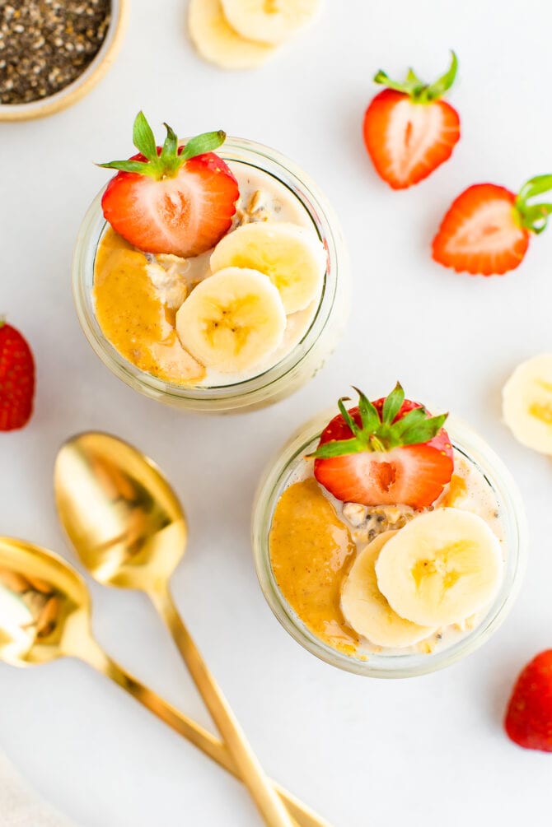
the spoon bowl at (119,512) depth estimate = 420 mm
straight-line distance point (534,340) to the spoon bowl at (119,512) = 147 mm
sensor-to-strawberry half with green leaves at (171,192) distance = 352 mm
